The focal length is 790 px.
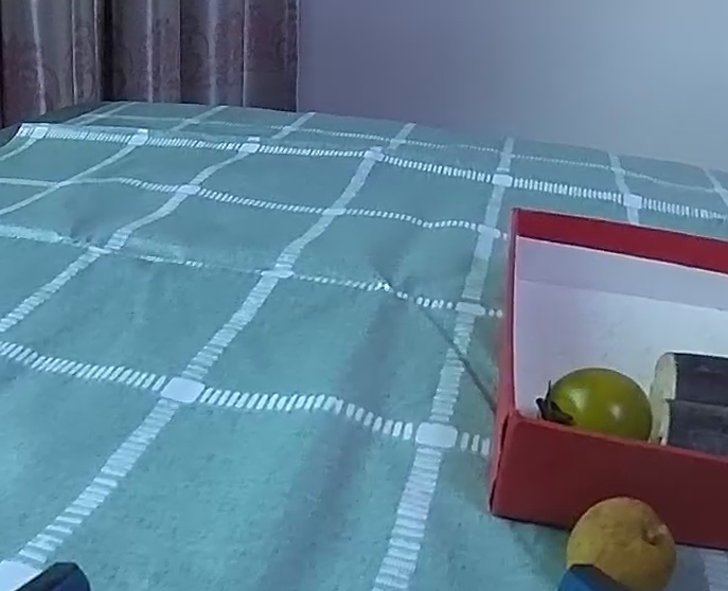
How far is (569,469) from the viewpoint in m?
0.201

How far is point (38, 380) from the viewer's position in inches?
10.33

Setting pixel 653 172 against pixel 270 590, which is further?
pixel 653 172

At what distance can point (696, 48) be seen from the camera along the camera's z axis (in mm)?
1071

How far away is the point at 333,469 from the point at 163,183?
0.989 feet

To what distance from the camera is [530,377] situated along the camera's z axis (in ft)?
0.941

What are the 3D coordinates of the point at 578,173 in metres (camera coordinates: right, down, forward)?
(0.163, -0.096, 0.587)

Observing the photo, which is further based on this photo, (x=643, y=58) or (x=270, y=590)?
(x=643, y=58)

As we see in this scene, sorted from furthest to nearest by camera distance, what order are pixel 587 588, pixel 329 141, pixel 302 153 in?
pixel 329 141, pixel 302 153, pixel 587 588

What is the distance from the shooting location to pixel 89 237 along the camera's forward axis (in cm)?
39.3

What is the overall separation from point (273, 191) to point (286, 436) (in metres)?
0.257

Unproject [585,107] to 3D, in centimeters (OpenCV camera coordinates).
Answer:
(34.5, -29.9, 118.3)

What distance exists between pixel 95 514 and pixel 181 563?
0.105 ft

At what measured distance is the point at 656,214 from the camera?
19.81 inches

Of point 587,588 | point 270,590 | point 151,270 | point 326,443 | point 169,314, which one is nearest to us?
point 587,588

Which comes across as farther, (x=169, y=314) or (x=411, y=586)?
(x=169, y=314)

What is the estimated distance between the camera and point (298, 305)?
13.10 inches

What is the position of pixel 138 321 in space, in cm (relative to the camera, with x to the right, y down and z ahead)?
(-9.0, 0.9, 30.9)

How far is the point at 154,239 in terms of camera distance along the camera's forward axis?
0.391 m

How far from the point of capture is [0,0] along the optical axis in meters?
0.823

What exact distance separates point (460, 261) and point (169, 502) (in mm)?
222

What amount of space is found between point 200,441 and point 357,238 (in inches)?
7.59

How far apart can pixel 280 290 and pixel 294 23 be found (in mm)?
1123
